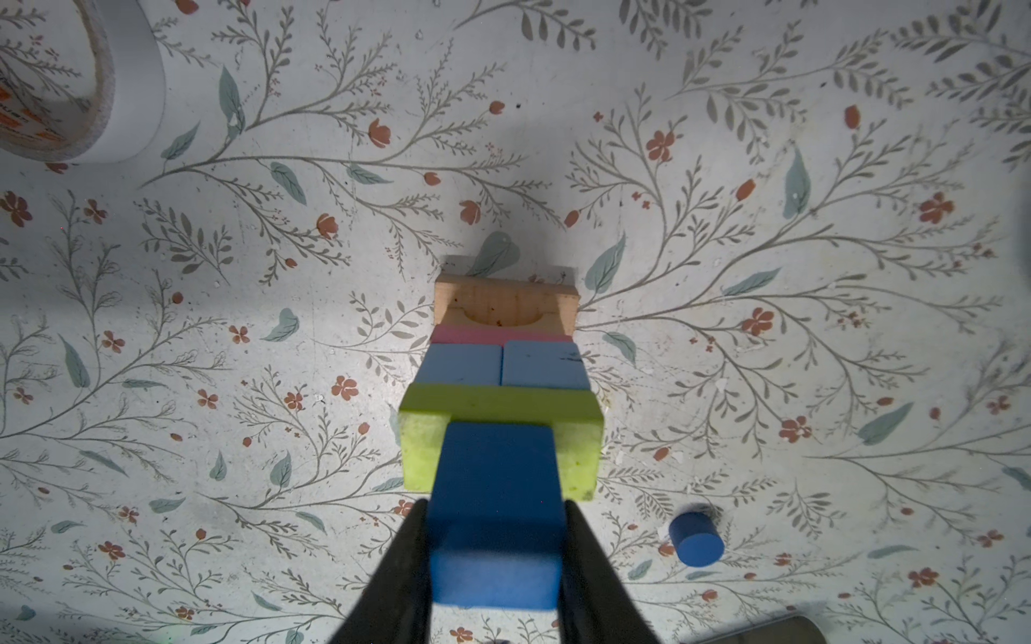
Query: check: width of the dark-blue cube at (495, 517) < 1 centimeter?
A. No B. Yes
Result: A. No
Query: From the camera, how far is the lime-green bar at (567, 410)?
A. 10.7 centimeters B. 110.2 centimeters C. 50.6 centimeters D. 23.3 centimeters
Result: A. 10.7 centimeters
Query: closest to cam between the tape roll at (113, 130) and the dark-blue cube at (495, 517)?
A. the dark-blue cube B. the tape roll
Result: A. the dark-blue cube
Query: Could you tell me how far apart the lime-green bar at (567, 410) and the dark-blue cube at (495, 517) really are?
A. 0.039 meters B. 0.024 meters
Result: A. 0.039 meters
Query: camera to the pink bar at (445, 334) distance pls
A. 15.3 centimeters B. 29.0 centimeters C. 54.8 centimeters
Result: A. 15.3 centimeters
